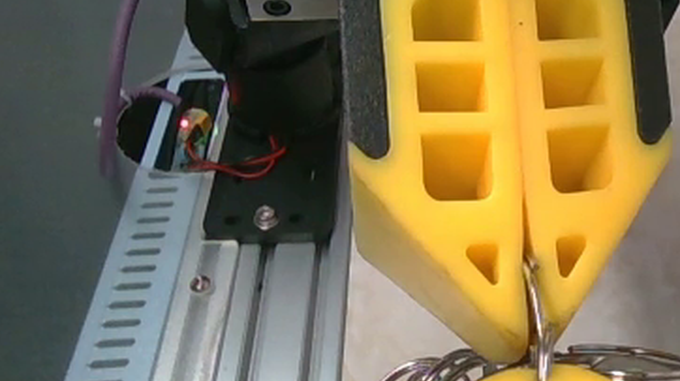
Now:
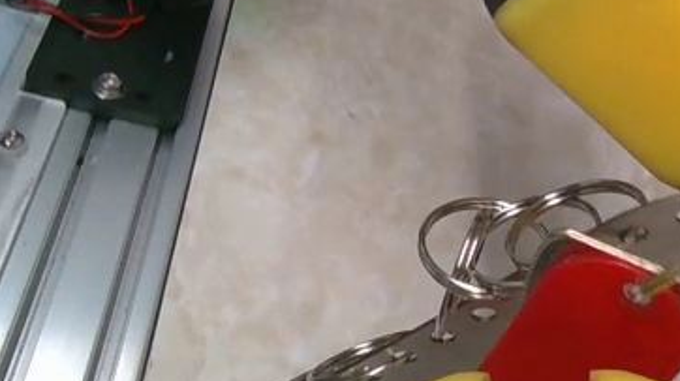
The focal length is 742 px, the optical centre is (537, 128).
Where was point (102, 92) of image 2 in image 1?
[262, 224]
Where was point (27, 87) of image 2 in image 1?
[206, 236]
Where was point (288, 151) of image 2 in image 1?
hidden
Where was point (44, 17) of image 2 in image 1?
[210, 173]
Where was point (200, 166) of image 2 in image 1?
[354, 267]
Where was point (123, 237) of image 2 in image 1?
[300, 346]
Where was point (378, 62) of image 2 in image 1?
hidden
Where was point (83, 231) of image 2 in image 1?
[268, 348]
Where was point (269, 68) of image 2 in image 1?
hidden
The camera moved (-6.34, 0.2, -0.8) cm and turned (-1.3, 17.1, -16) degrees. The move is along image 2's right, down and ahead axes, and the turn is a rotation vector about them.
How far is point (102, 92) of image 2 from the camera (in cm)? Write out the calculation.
Same point in image 1: (262, 224)
Lens distortion: small
With the camera's turn undone = (262, 224) rotated by (1.3, -17.1, 16) degrees = (-45, 94)
Parallax in x = -45 − 102 = -147 px
Pixels from centre = -45 − 537 = -582 px
Depth = (focal length × move right − pixels from centre × move ahead) ÷ parallax = (742 × (-6.34) − (-582) × (-0.8)) ÷ (-147) = (-4704.28 − 465.6) ÷ (-147) = -5169.88 ÷ (-147) = 35.2 cm
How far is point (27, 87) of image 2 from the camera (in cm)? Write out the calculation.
Same point in image 1: (206, 236)
Lens distortion: too large to triangulate
Depth by eye ≈ 34.5 cm
